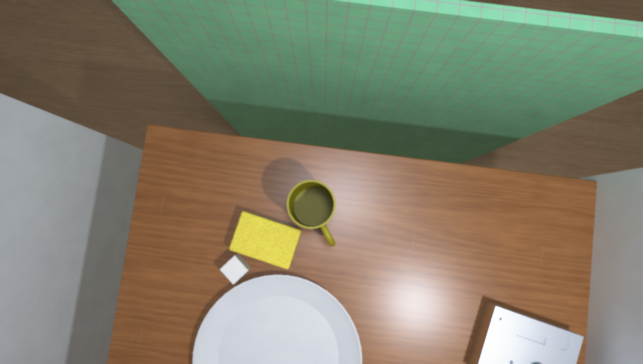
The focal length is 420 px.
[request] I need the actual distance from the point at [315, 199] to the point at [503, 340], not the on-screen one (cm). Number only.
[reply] 38
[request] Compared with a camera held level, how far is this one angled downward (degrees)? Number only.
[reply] 85
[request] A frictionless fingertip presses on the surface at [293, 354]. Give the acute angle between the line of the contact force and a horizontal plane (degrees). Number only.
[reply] 90
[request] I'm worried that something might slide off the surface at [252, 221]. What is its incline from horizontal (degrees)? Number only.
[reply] 0
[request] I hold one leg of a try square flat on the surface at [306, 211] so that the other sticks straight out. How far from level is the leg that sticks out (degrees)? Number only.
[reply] 90
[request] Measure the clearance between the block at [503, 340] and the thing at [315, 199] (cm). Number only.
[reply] 27
